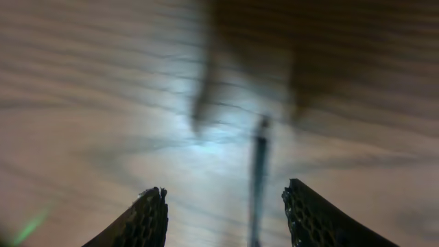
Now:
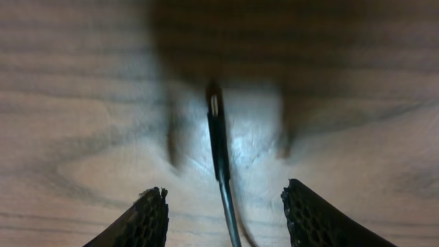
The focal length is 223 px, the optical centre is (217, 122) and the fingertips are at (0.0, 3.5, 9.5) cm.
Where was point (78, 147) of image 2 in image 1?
[137, 144]
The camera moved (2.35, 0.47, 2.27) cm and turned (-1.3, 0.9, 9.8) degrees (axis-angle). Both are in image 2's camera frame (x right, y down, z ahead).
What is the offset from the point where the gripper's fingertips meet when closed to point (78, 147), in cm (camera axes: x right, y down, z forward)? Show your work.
Same point in image 1: (137, 144)
Lens distortion: small
With the camera's turn undone = (137, 144) rotated by (1.3, -0.9, -9.8) degrees = (138, 153)
Disparity in x = 138 − 78 = 60 px
Pixels from centre = 138 − 217 = -79 px
Depth = (focal length × move right − pixels from centre × move ahead) / disparity = (223 × 2.35 − (-79) × 2.27) / 60 = (524.05 − (-179.33)) / 60 = 703.38 / 60 = 11.7 cm
Right of the camera = (x − centre x) × depth / focal length = (78 − 217) × 11.7 / 223 = -7.3 cm
Down from the camera = (y − centre y) × depth / focal length = (147 − 122) × 11.7 / 223 = 1.3 cm
Offset = (right, down, depth) − fingertips = (-7.3, 1.3, 11.7) − (0.0, 3.5, 9.5) = (-7.3, -2.2, 2.2) cm
Between the fingers? no
